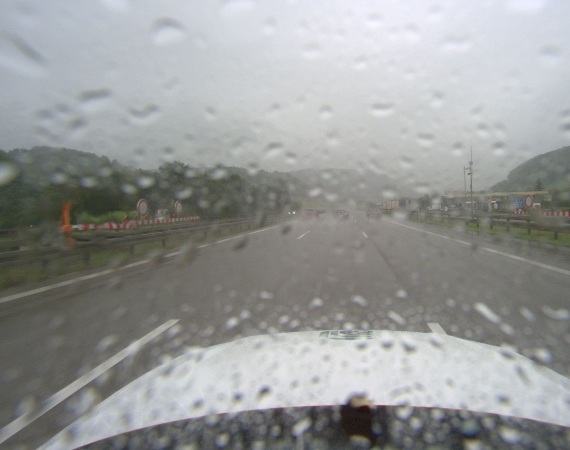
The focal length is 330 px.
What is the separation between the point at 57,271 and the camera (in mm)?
9569

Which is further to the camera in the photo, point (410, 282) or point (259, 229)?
point (259, 229)

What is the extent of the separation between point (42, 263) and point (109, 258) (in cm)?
320

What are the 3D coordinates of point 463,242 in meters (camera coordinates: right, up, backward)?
(7.50, -0.74, -12.69)

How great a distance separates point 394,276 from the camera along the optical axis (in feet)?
22.6

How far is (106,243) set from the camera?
13.2 m

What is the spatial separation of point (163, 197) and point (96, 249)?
4865 millimetres

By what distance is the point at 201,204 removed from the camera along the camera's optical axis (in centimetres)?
1874

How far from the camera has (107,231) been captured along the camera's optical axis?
13.4 meters

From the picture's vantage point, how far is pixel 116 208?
1317cm

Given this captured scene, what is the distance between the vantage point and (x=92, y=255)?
42.9 ft

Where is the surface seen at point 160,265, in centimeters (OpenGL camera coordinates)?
(-524, -169, -1567)

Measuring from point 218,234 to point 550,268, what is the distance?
16.7 m

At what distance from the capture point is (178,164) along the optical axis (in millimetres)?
65319

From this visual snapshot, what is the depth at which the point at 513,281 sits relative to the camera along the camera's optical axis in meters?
5.88

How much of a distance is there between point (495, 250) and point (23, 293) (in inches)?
487

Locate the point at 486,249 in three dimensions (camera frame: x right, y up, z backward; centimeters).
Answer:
(711, -86, -1056)

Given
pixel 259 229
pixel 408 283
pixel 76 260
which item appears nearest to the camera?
pixel 408 283

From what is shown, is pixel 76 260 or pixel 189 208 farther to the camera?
pixel 189 208

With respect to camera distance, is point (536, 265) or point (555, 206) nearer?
point (536, 265)

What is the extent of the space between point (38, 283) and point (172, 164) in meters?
58.4

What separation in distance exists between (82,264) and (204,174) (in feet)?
219

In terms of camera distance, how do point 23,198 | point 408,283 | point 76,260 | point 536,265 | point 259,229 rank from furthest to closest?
point 23,198
point 259,229
point 76,260
point 536,265
point 408,283
